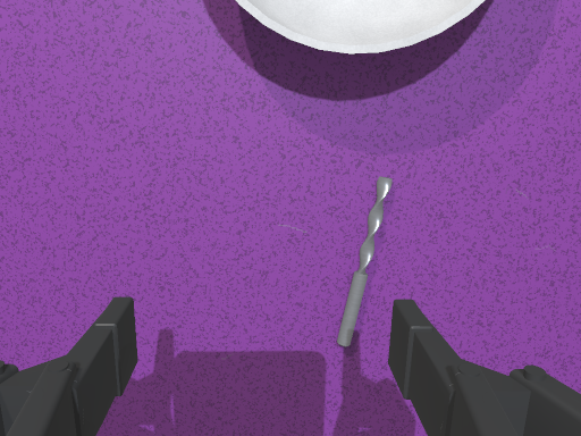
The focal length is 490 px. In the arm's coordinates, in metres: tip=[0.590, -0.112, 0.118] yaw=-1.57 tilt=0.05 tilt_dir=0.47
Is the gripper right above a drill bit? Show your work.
Drill bit: pixel (364, 261)
Spot straight below the gripper: (266, 259)
Error right in the picture ≈ 0.046 m
Error up in the picture ≈ 0.002 m
Picture right, in the arm's axes = (cos(yaw), sin(yaw)) = (cos(-1.57), sin(-1.57)) = (0.001, -1.000)
Picture up, in the arm's axes = (-sin(yaw), cos(yaw)) = (1.000, 0.001)
Move = error right · picture right + error up · picture up = 0.046 · (0.001, -1.000) + 0.002 · (1.000, 0.001) = (0.002, -0.046) m
Goal = tip + move = (0.590, -0.112) + (0.002, -0.046) = (0.592, -0.158) m
Distance to move = √(0.002² + (-0.046)²) = 0.046 m
Lined up (within 0.02 m)? 0.046 ≥ 0.02, so no
